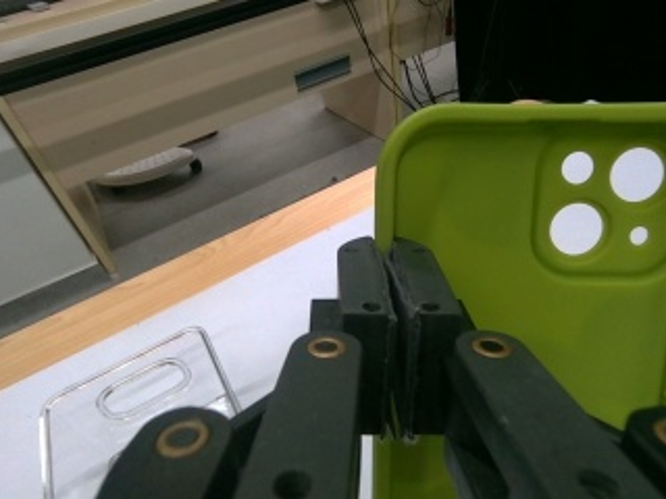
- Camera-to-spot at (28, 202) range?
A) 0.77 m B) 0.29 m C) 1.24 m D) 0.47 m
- C
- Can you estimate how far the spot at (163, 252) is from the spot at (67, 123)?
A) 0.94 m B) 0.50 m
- B
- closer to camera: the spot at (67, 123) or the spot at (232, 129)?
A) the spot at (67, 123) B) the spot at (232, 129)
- A
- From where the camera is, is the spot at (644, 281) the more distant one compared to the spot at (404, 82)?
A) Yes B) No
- B
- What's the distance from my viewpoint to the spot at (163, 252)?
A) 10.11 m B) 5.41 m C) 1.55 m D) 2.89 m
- C
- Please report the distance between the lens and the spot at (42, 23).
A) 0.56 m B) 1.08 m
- B
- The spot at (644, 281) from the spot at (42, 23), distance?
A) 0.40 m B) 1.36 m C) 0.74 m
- B
